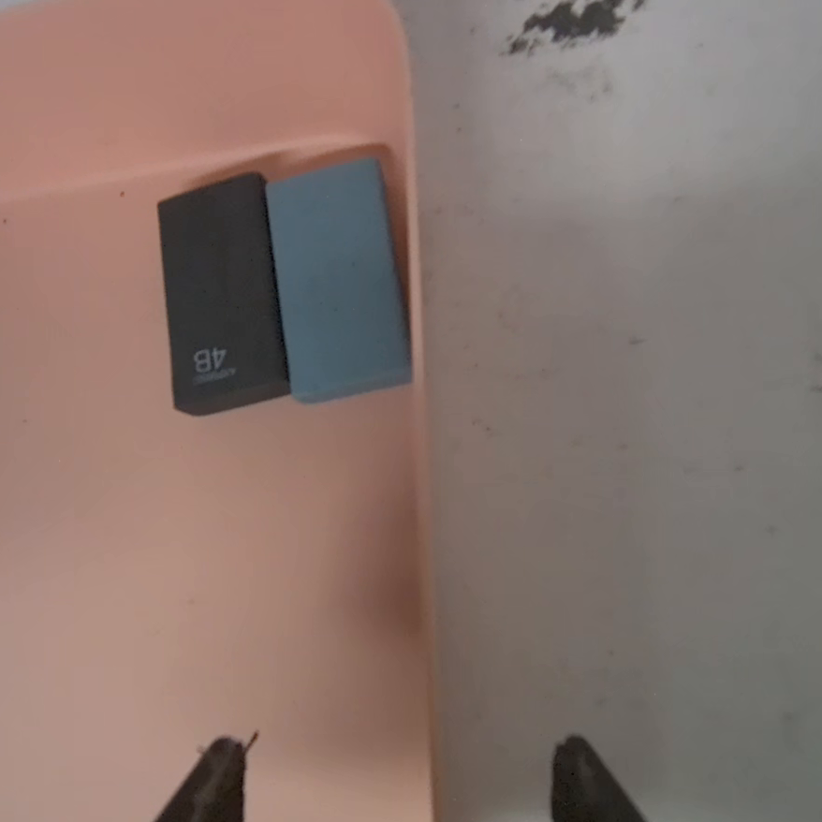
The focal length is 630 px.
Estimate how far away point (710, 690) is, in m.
0.112
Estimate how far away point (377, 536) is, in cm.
12.6
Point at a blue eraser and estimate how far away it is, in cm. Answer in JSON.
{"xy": [325, 206], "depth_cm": 13.0}
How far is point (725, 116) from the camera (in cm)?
12.6
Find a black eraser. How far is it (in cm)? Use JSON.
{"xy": [226, 331], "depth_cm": 12.9}
